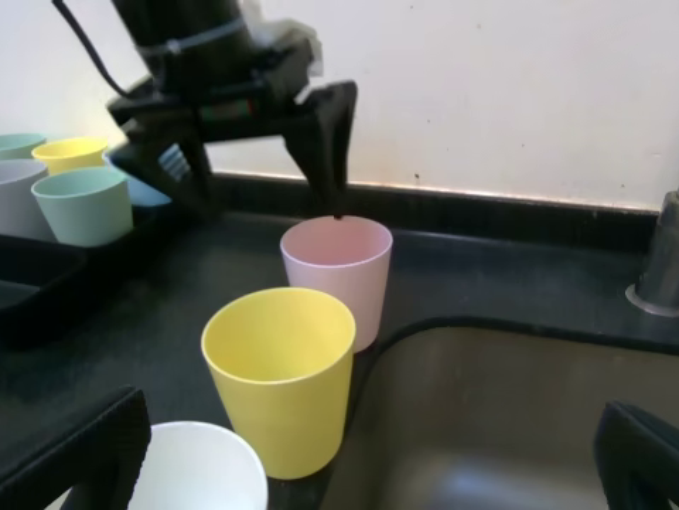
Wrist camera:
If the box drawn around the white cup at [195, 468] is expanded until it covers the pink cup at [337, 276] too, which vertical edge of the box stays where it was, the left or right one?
left
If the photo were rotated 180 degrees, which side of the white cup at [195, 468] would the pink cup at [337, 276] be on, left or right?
left
